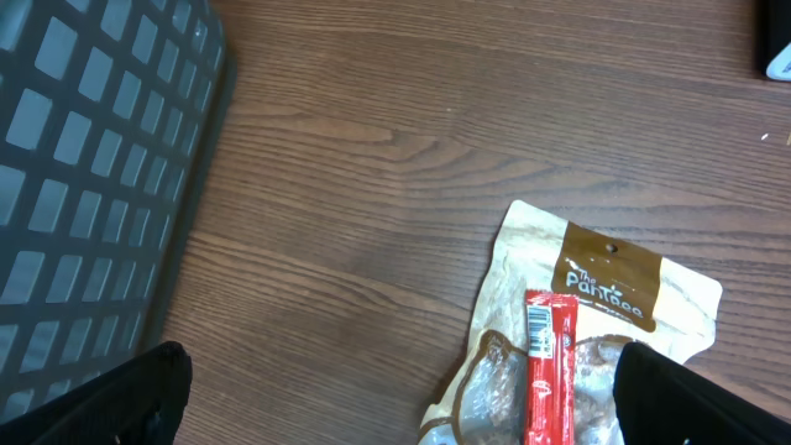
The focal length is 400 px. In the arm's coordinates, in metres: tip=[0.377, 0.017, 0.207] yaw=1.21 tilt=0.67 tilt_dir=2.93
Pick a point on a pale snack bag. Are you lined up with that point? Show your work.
Pale snack bag: at (649, 302)
Spot straight below the gripper: (428, 327)
Error right in the picture ≈ 0.150 m
Error up in the picture ≈ 0.019 m
Picture right, in the arm's axes = (cos(yaw), sin(yaw)) = (cos(1.21), sin(1.21)) = (0.353, 0.936)
Picture up, in the arm's axes = (-sin(yaw), cos(yaw)) = (-0.936, 0.353)
Move = error right * picture right + error up * picture up = 0.150 * (0.353, 0.936) + 0.019 * (-0.936, 0.353) = (0.035, 0.147) m
Target = tip + move = (0.377, 0.017) + (0.035, 0.147) = (0.412, 0.164) m
Length of the move = sqrt(0.035^2 + 0.147^2) = 0.151 m
Lined up (within 0.02 m)? 0.151 >= 0.02, so no
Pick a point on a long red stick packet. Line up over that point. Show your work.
Long red stick packet: at (550, 307)
Spot straight below the gripper: (428, 327)
Error right in the picture ≈ 0.082 m
Error up in the picture ≈ 0.016 m
Picture right, in the arm's axes = (cos(yaw), sin(yaw)) = (cos(1.21), sin(1.21)) = (0.353, 0.936)
Picture up, in the arm's axes = (-sin(yaw), cos(yaw)) = (-0.936, 0.353)
Move = error right * picture right + error up * picture up = 0.082 * (0.353, 0.936) + 0.016 * (-0.936, 0.353) = (0.014, 0.082) m
Target = tip + move = (0.377, 0.017) + (0.014, 0.082) = (0.391, 0.099) m
Length of the move = sqrt(0.014^2 + 0.082^2) = 0.083 m
Lined up before moving (within 0.02 m)? 0.083 >= 0.02, so no
